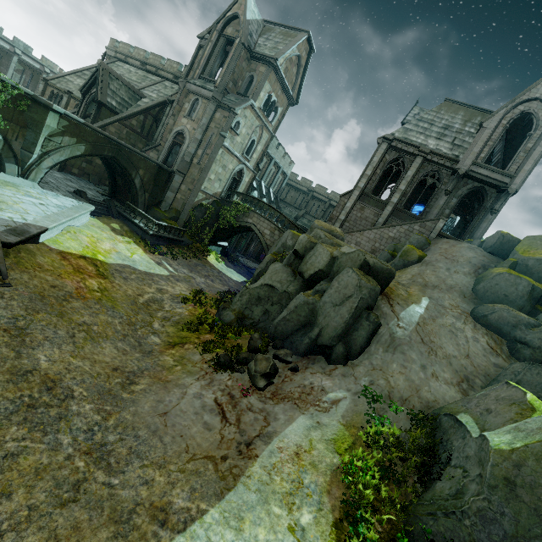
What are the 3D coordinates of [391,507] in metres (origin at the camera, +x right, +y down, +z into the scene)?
(2.89, 5.67, 6.50)

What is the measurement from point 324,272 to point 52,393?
415 inches

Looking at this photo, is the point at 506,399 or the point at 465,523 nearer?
the point at 465,523

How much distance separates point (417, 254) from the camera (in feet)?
60.3

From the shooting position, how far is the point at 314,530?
5.91 metres

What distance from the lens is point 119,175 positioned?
23.6 m

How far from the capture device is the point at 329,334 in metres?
10.8

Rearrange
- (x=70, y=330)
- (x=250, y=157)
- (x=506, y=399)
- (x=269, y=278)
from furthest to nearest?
(x=250, y=157) > (x=269, y=278) > (x=70, y=330) > (x=506, y=399)

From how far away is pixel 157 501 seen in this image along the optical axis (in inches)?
223

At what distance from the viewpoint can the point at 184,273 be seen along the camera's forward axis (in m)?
20.7

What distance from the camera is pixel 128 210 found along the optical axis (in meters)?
23.6

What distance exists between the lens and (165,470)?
252 inches

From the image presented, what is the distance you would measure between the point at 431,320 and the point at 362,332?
15.1 ft

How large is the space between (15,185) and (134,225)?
744 centimetres

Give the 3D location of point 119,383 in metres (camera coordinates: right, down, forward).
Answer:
(-4.69, 3.48, 8.41)

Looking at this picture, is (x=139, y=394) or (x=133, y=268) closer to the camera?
(x=139, y=394)

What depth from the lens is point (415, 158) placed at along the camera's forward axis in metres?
24.2

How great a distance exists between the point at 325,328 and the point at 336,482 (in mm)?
5148

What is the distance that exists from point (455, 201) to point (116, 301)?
86.9 ft

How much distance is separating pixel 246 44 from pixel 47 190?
20403mm

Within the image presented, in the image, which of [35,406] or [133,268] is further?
[133,268]

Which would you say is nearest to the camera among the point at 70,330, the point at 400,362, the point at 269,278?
the point at 70,330

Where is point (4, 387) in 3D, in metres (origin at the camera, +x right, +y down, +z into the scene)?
(-6.03, 2.64, 6.14)
